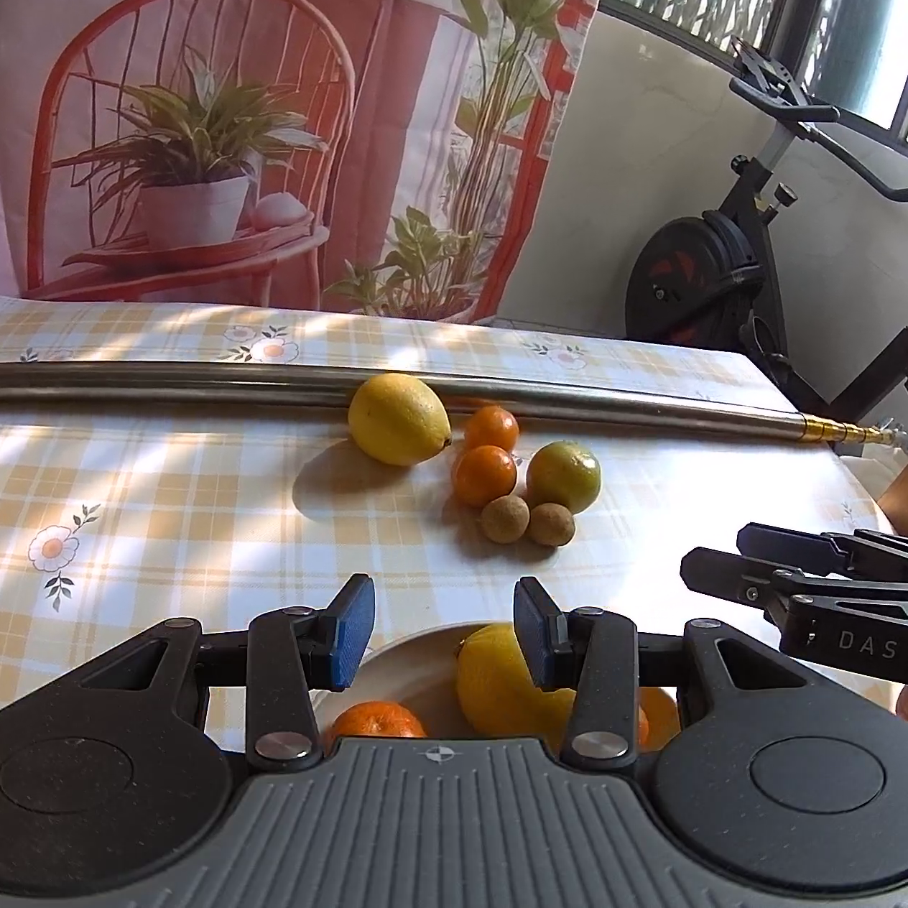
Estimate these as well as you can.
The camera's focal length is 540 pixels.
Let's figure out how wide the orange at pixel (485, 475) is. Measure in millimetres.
40 millimetres.
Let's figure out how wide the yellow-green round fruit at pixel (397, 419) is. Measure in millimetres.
57 millimetres.
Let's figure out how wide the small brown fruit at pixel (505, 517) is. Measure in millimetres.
28 millimetres.
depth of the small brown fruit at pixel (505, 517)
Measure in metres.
0.303 metres.
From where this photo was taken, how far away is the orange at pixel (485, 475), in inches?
12.5 inches.
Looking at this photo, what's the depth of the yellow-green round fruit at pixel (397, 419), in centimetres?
31.1 centimetres.
